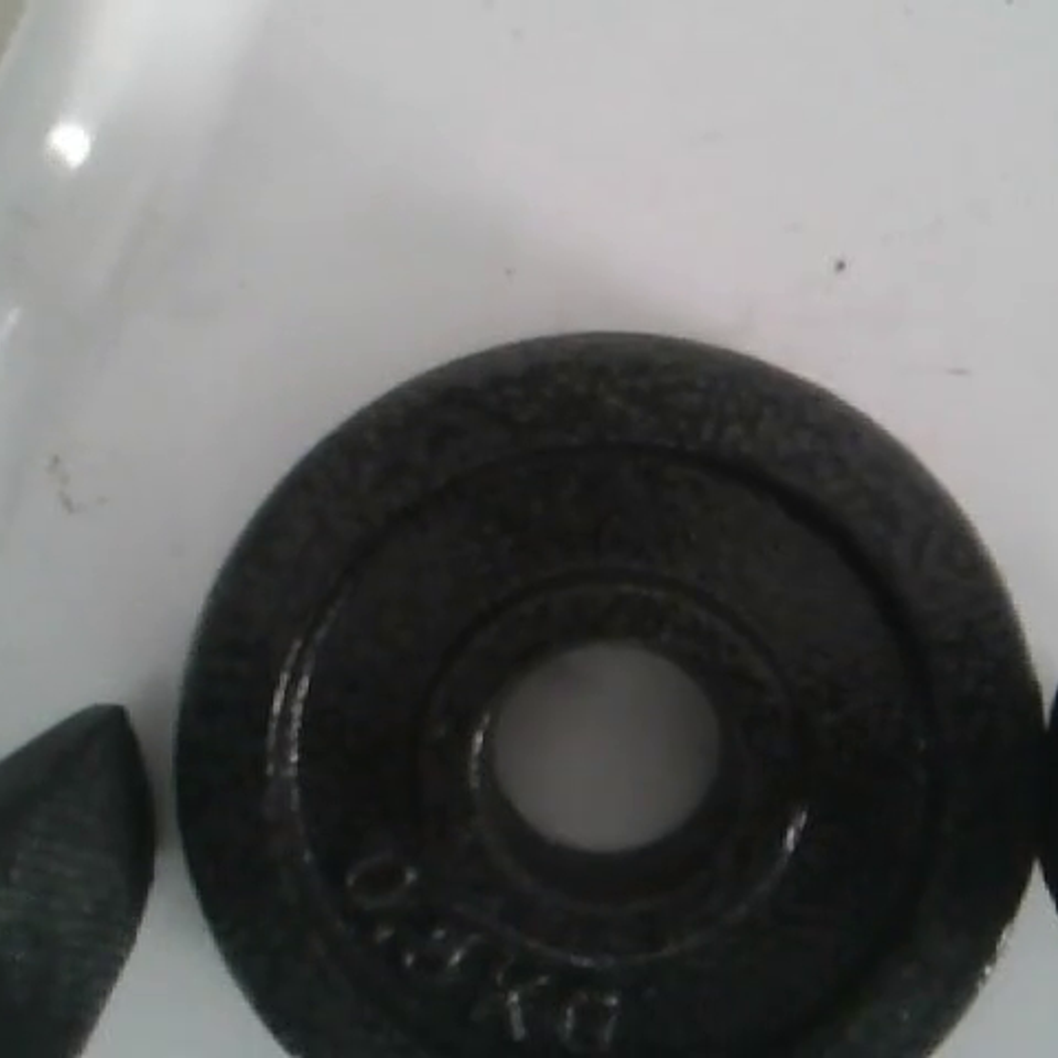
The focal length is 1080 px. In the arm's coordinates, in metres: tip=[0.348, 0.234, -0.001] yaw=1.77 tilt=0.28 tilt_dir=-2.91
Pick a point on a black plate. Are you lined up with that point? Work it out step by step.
Black plate: at (613, 497)
Going straight down, the gripper lands at: (582, 756)
Gap right in the picture ~ 0.002 m
Gap up in the picture ~ 0.031 m
Picture right, in the arm's axes = (cos(yaw), sin(yaw)) = (cos(1.77), sin(1.77)) = (-0.198, 0.980)
Picture up, in the arm's axes = (-sin(yaw), cos(yaw)) = (-0.980, -0.198)
Move = gap right * picture right + gap up * picture up = 0.002 * (-0.198, 0.980) + 0.031 * (-0.980, -0.198) = (-0.031, -0.004) m
Goal = tip + move = (0.348, 0.234) + (-0.031, -0.004) = (0.317, 0.230) m
Distance to move = sqrt((-0.031)**2 + (-0.004)**2) = 0.031 m
Lined up (within 0.02 m)? 0.031 >= 0.02, so no
